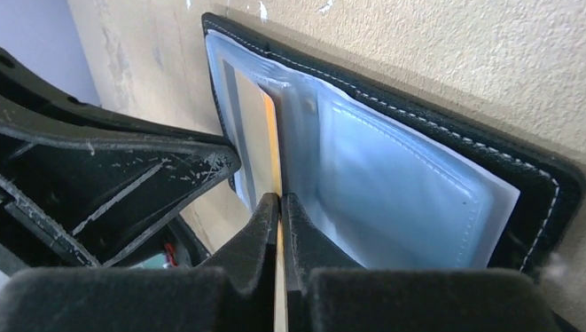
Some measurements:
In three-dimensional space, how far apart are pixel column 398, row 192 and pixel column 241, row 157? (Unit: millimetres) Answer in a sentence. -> Going straight from pixel column 398, row 192 to pixel column 241, row 157 covers 90 millimetres.
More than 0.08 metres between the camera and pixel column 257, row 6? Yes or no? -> Yes
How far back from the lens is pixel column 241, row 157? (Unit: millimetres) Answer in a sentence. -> Relative to the camera, pixel column 241, row 157 sits at a depth of 184 millimetres.
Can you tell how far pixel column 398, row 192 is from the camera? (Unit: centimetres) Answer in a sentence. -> The estimated depth of pixel column 398, row 192 from the camera is 11.4 centimetres.
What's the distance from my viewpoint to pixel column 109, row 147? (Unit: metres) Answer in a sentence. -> Relative to the camera, pixel column 109, row 147 sits at a depth of 0.158 metres.
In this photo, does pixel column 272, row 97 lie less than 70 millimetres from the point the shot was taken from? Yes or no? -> No
